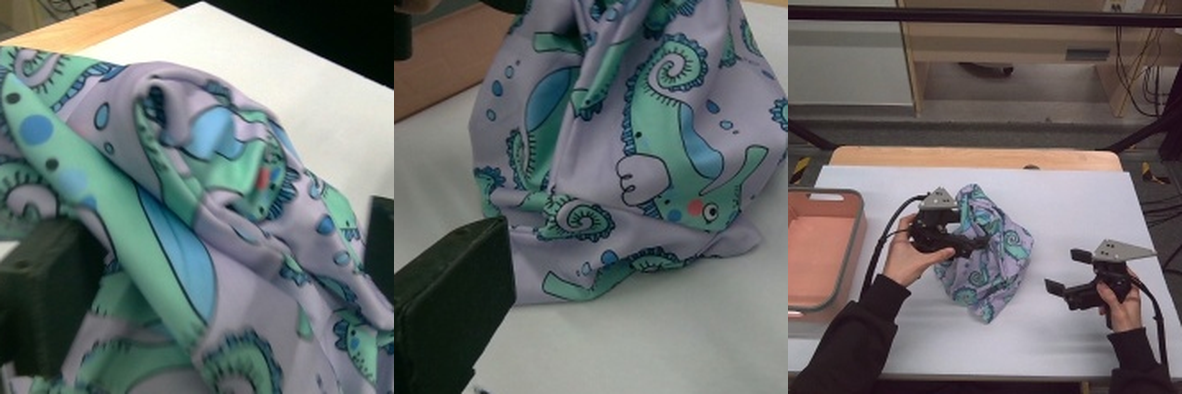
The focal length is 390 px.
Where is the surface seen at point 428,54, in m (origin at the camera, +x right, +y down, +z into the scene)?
(-0.155, -0.139, 0.410)

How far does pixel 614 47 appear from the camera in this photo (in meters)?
0.170

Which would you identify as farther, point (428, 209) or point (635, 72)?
point (428, 209)

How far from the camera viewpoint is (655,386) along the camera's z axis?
159 mm

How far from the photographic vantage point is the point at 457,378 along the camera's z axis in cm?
7.5

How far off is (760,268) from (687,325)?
47 millimetres

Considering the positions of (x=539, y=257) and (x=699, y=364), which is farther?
(x=539, y=257)

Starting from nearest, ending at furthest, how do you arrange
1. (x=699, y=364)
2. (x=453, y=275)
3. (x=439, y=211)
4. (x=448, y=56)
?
(x=453, y=275)
(x=699, y=364)
(x=439, y=211)
(x=448, y=56)

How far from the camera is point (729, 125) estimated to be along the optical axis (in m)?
0.174

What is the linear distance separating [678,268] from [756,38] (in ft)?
0.912

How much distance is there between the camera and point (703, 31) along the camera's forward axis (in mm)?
168

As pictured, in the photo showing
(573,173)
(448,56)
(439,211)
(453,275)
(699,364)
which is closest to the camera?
(453,275)

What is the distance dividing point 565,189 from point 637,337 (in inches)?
2.99

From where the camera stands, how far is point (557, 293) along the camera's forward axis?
8.09 inches

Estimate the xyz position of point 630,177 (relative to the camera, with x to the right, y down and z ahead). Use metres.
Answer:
(0.018, -0.009, 0.174)

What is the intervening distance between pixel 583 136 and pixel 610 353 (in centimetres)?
10.0

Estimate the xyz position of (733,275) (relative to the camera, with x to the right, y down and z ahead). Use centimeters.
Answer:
(7.1, 3.9, 18.4)

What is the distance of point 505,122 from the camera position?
0.214 metres

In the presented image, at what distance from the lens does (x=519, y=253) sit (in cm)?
21.2

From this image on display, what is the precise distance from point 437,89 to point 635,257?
32.6 cm

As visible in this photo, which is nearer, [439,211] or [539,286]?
[539,286]

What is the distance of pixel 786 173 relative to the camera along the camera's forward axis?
0.221 meters

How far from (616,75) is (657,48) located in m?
0.022
